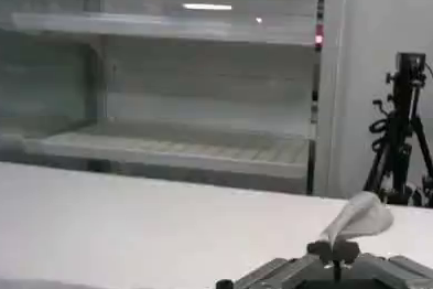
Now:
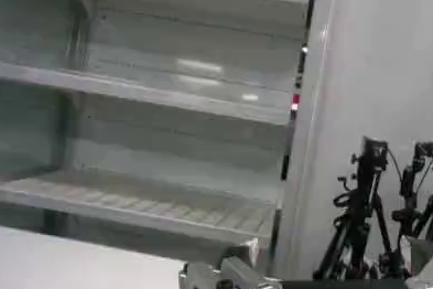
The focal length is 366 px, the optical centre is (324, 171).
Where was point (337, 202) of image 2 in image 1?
[373, 129]
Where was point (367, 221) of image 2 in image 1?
[407, 141]
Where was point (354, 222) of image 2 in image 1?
[393, 145]
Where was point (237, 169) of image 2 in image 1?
[267, 105]
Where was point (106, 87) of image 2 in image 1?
[122, 26]
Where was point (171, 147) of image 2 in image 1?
[198, 89]
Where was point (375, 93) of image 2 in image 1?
[406, 7]
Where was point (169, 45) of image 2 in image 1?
out of view
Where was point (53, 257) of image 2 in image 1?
[91, 190]
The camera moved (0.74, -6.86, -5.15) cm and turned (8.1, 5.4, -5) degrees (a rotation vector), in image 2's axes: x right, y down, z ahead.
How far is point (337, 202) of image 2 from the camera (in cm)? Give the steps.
In image 1: (373, 129)
Lens distortion: small
Without the rotation = (373, 129) rotated by (-8.1, -5.4, 5) degrees = (339, 184)
Shift in y = 184 - 202 = -18 px
Pixels from centre = 184 - 171 = 13 px
Depth = (focal length * move down - pixels from centre * move ahead) / shift = (366 * (-6.86) - 13 * (-5.15)) / (-18) = (-2510.76 - (-66.95)) / (-18) = -2443.81 / (-18) = 135.8 cm
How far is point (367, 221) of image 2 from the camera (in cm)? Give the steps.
In image 1: (407, 141)
Lens distortion: small
Without the rotation = (407, 141) rotated by (-8.1, -5.4, 5) degrees = (371, 199)
Shift in y = 199 - 221 = -22 px
Pixels from centre = 199 - 171 = 28 px
Depth = (focal length * move down - pixels from centre * move ahead) / shift = (366 * (-6.86) - 28 * (-5.15)) / (-22) = (-2510.76 - (-144.2)) / (-22) = -2366.56 / (-22) = 107.6 cm
